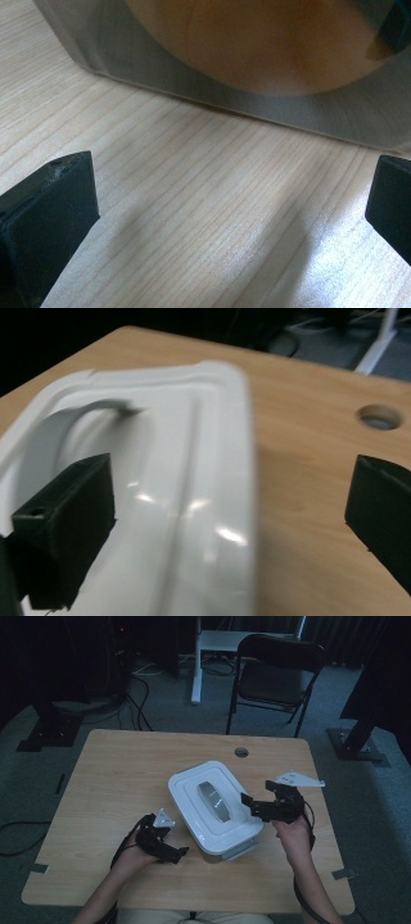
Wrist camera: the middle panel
Depth reading at the surface at x=318, y=417?
A: 9.1 centimeters B: 37.7 centimeters C: 4.4 centimeters D: 18.5 centimeters
Answer: B
The surface at x=315, y=358 or the surface at x=282, y=481: which one is nearer the camera?
A: the surface at x=282, y=481 B: the surface at x=315, y=358
Answer: A
As seen in the photo, which lies farther from the camera: the surface at x=265, y=538 or the surface at x=346, y=374?
A: the surface at x=346, y=374 B: the surface at x=265, y=538
Answer: A
